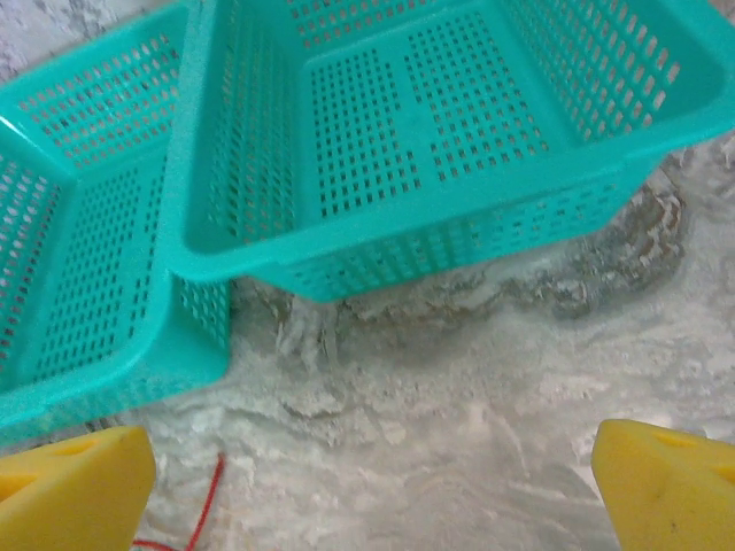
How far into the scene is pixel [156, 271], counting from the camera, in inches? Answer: 8.4 in
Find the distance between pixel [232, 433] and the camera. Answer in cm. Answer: 27.7 cm
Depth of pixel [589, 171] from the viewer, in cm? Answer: 16.5 cm
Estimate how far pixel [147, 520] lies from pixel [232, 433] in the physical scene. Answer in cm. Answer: 7.0 cm
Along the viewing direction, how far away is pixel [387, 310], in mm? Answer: 286 mm
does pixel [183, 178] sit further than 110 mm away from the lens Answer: yes
